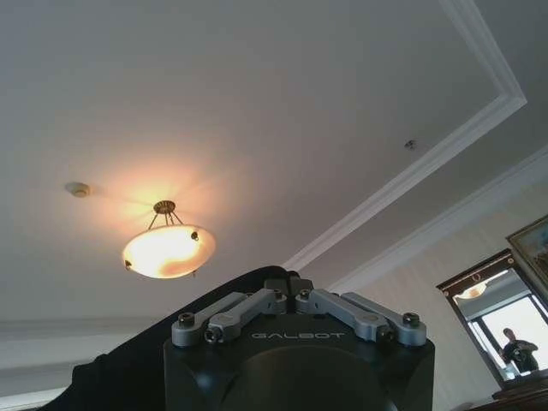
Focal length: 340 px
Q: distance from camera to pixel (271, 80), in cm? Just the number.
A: 173.6
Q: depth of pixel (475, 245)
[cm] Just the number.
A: 325.9
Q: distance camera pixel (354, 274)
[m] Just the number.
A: 4.091
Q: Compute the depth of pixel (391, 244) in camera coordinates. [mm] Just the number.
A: 3732
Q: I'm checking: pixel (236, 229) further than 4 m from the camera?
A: No
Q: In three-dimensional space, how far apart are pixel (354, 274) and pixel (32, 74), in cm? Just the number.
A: 363.9
